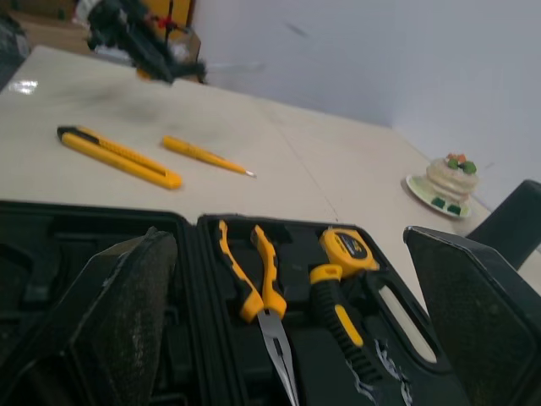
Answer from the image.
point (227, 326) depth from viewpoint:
20.9 centimeters
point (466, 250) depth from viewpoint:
7.2 centimeters
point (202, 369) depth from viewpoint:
18.6 centimeters
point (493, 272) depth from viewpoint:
6.6 centimeters
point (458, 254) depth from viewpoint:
7.4 centimeters
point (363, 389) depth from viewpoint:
20.8 centimeters
